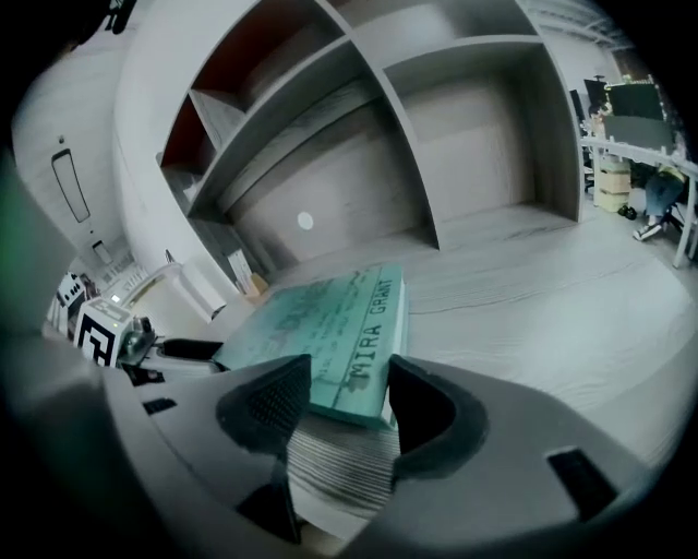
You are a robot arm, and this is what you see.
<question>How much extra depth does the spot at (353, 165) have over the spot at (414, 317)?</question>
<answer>14.4 centimeters</answer>
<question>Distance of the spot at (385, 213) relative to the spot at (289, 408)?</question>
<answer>37.3 centimeters</answer>
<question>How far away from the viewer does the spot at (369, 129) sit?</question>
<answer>25.7 centimeters</answer>
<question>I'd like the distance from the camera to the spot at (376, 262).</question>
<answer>29.7 centimeters</answer>
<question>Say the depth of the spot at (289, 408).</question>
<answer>6.9 centimeters</answer>
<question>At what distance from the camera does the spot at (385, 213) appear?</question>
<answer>35.5 centimeters</answer>
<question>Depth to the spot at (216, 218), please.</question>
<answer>46.3 centimeters</answer>
